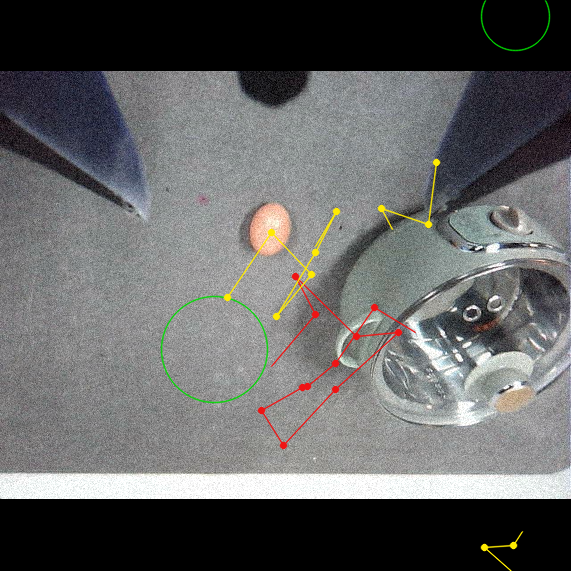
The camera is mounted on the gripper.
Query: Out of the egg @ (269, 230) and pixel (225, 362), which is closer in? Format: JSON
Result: {"value": "egg @ (269, 230)"}
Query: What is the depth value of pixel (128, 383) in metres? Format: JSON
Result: {"value_m": 0.55}
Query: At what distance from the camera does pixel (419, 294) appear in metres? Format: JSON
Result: {"value_m": 0.36}
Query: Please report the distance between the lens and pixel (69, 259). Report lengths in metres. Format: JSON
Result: {"value_m": 0.43}
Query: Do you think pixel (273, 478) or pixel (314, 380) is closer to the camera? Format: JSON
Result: {"value": "pixel (314, 380)"}
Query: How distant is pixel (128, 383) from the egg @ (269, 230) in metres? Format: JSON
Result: {"value_m": 0.31}
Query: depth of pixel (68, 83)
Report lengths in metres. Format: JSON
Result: {"value_m": 0.09}
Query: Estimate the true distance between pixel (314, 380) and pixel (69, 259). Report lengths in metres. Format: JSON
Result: {"value_m": 0.37}
